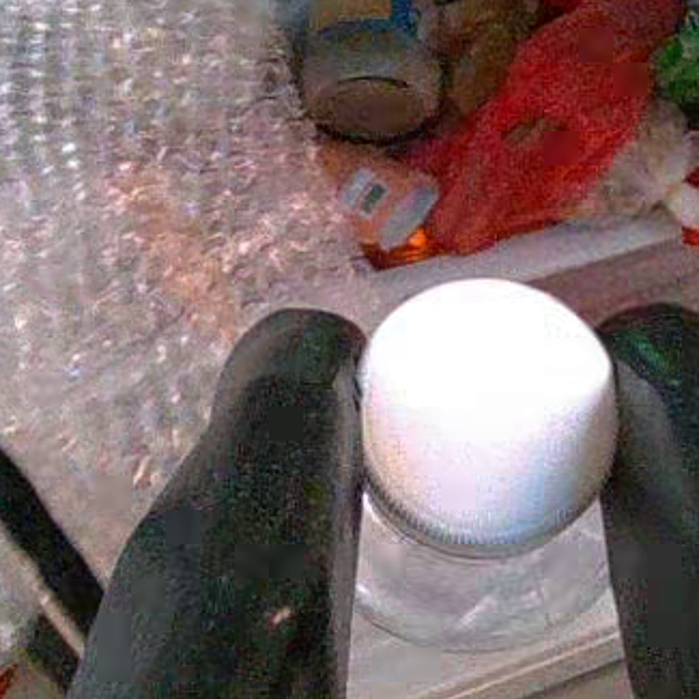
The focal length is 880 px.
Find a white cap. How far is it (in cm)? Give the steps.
Position in the image: (489, 398)
Edges: (481, 279), (497, 556)
Apparent size = √((497 − 481)² + (556 − 279)²) = 277 px
Physical size ≈ 2.9 cm
Depth = focal length × physical size / apparent size = 880 × 2.9 / 277 = 9.2 cm
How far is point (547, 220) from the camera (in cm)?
52.5
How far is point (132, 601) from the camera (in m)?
0.061
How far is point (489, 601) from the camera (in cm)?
10.8
